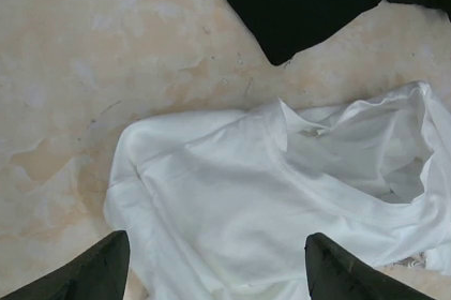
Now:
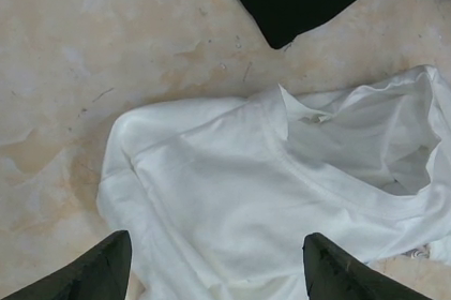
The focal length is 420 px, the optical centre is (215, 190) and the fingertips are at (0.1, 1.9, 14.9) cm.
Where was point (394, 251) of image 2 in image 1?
[391, 259]
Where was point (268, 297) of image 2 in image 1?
out of view
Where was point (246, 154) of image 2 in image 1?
[248, 164]
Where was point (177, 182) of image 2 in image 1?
[181, 190]
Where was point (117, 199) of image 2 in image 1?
[123, 205]
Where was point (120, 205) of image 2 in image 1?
[126, 211]
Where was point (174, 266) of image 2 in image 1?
[177, 270]
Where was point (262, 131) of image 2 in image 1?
[263, 142]
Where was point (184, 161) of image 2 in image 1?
[188, 169]
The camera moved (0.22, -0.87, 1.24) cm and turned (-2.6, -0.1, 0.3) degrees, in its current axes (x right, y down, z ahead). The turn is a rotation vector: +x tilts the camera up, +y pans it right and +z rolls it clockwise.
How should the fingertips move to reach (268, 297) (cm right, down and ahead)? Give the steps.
Match in image 1: out of view, so can't triangulate
Estimated depth: about 30.1 cm
Right of the camera = (x - centre x) * depth / focal length = (268 - 215) * 30.1 / 420 = 3.8 cm
Down from the camera = (y - centre y) * depth / focal length = (297 - 190) * 30.1 / 420 = 7.7 cm
Offset = (right, down, depth) - fingertips = (3.8, 7.7, 30.1) - (0.1, 1.9, 14.9) = (3.7, 5.8, 15.2) cm
Between the fingers? no
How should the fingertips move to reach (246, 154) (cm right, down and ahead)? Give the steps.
Match in image 1: (248, 164)
Lens distortion: small
With the camera's turn undone = (248, 164) rotated by (2.6, 0.1, -0.3) degrees = (249, 145)
Disparity in y = 145 - 154 = -9 px, too small to triangulate
Estimated depth: about 30.2 cm
Right of the camera = (x - centre x) * depth / focal length = (246 - 215) * 30.2 / 420 = 2.2 cm
Down from the camera = (y - centre y) * depth / focal length = (154 - 190) * 30.2 / 420 = -2.6 cm
Offset = (right, down, depth) - fingertips = (2.2, -2.6, 30.2) - (0.1, 1.9, 14.9) = (2.1, -4.5, 15.3) cm
Between the fingers? no
